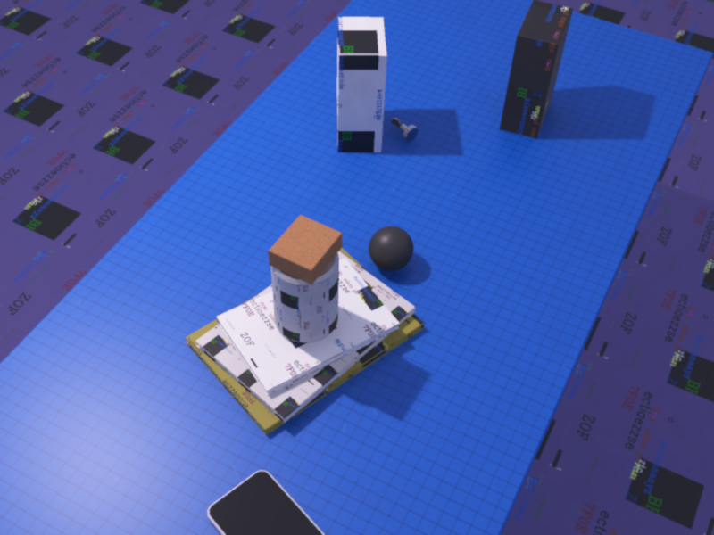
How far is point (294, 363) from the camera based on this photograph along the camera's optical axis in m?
1.004

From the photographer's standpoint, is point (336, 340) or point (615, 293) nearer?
point (336, 340)

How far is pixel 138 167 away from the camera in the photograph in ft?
7.953

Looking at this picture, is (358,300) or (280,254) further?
(358,300)

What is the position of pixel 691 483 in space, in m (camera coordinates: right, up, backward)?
(0.687, -0.445, -1.844)

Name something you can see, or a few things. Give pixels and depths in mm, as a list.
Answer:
- bolt (406, 130): 1291 mm
- ball (391, 248): 1100 mm

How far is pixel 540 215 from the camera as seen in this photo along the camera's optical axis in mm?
1214

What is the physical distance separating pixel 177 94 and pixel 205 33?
0.312m

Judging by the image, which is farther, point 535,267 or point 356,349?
point 535,267

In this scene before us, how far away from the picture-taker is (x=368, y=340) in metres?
1.033

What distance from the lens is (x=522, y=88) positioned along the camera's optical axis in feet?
4.144

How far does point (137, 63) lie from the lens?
2.725 metres

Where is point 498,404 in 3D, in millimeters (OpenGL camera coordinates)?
(160, -155, -1014)

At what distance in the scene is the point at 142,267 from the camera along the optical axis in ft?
3.723

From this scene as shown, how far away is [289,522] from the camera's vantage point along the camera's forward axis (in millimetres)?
905

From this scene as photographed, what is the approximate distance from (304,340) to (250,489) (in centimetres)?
17.9

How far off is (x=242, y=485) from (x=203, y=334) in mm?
201

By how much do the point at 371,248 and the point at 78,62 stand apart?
6.296 ft
